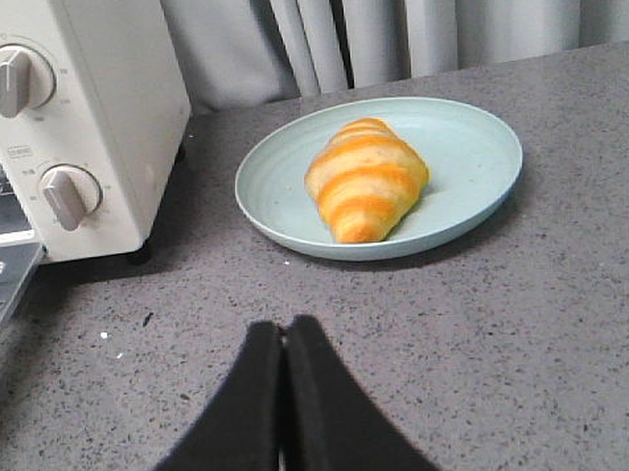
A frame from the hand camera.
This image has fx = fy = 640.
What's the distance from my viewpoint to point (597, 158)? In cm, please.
About 45.9 centimeters from the camera.
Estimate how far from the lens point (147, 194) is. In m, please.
0.424 meters or so.
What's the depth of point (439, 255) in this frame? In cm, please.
Its depth is about 40.3 centimeters.
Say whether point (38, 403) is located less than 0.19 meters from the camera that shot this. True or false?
false
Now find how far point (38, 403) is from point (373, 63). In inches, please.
Roughly 17.4 inches.
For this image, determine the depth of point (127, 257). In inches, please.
Close to 17.4 inches.
